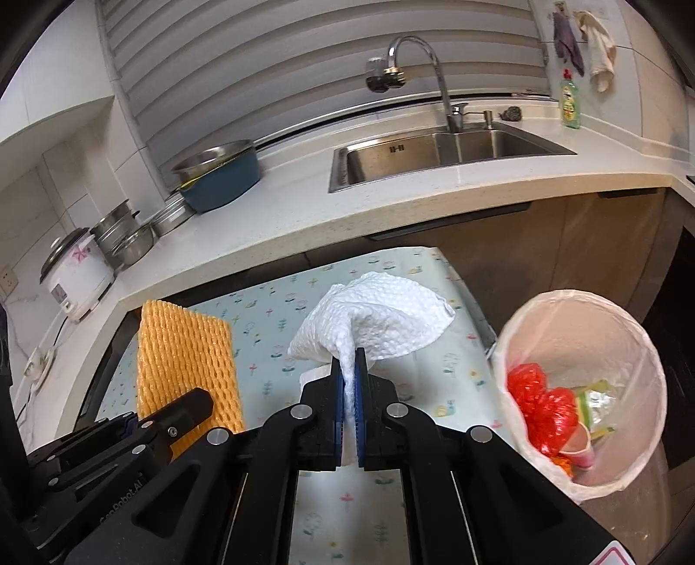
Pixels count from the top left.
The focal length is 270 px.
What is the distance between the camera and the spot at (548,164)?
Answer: 35.8 cm
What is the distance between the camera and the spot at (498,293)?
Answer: 51.7 cm
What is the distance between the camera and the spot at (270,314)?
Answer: 37.7 cm
